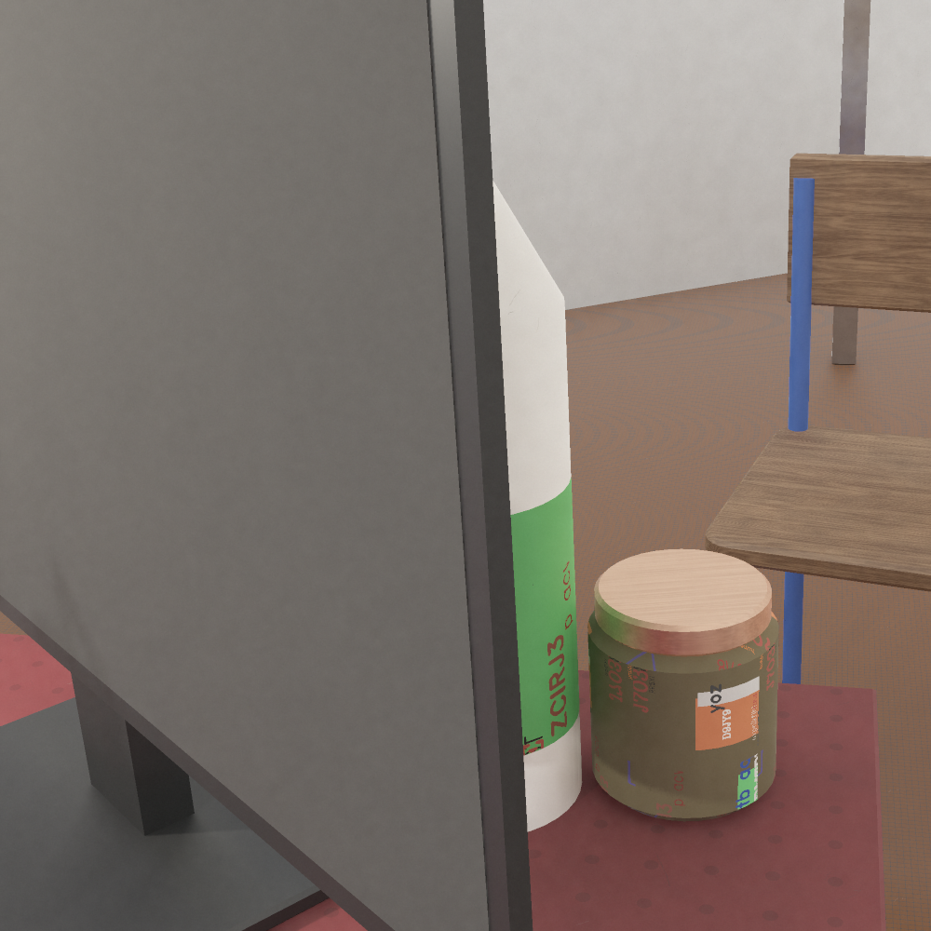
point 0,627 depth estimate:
2.726 m
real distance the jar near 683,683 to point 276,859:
0.190 m
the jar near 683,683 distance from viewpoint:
0.635 m
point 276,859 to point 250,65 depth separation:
0.254 m
